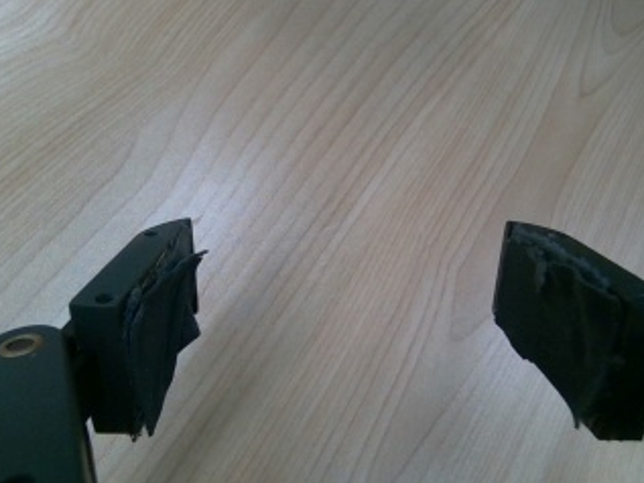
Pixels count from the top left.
The distance between the camera and point <632, 331> comes out to 0.068 meters.
The distance between the camera and point <301, 331> comes out to 0.143 meters.
The distance between the camera and point <378, 285> comes out to 0.153 meters.
The distance between the camera and point <59, 317> comes out to 0.129 meters.
The distance between the camera and point <445, 31> comes out to 0.193 meters.
The distance between the camera and point <96, 153> comes out to 0.146 meters.
